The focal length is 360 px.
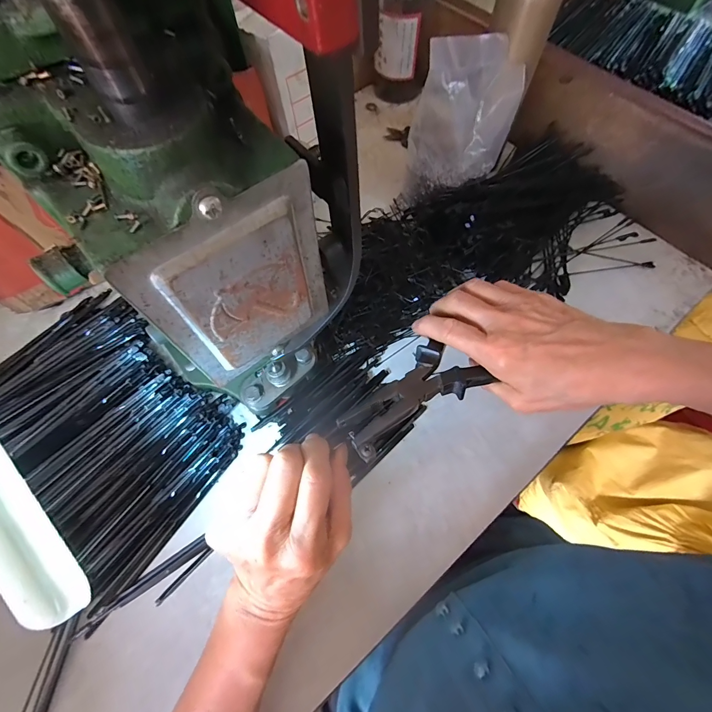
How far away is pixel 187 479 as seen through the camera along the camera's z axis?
339 millimetres

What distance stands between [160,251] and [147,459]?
278mm

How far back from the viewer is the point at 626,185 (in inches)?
18.04

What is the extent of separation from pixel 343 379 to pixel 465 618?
225 millimetres

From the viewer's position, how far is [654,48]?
56.1 centimetres

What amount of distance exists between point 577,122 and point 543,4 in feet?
0.542

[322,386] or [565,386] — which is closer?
[565,386]

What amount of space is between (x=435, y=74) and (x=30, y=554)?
1.433 feet

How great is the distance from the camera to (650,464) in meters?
0.741

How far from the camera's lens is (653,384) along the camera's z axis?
206mm

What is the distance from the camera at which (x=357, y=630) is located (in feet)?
0.982

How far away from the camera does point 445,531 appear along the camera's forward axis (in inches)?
12.77

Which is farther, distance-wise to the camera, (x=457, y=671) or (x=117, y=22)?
(x=457, y=671)

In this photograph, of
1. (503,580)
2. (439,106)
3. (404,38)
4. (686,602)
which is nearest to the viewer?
(686,602)

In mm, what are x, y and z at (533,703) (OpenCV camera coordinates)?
(93, 183, 187)

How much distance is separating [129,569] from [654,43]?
994mm

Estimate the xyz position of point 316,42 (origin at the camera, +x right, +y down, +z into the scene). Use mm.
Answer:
(-13, -103, 116)

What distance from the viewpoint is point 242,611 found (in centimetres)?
21.6

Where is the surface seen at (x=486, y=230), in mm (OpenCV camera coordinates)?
(153, -148, 418)

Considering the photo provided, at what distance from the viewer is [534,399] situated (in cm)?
23.0

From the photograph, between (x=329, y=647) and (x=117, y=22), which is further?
(x=329, y=647)

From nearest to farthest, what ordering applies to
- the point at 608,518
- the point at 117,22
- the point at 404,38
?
the point at 117,22 → the point at 404,38 → the point at 608,518

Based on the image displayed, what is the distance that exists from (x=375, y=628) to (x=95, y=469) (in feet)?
0.953
